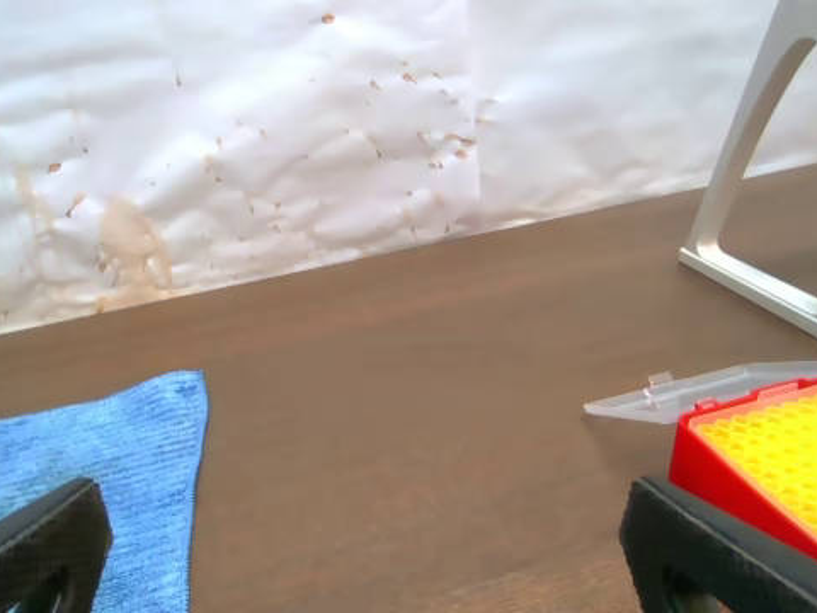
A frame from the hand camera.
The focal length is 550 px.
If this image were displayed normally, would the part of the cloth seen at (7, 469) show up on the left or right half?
left
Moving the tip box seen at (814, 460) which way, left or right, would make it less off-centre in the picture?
left
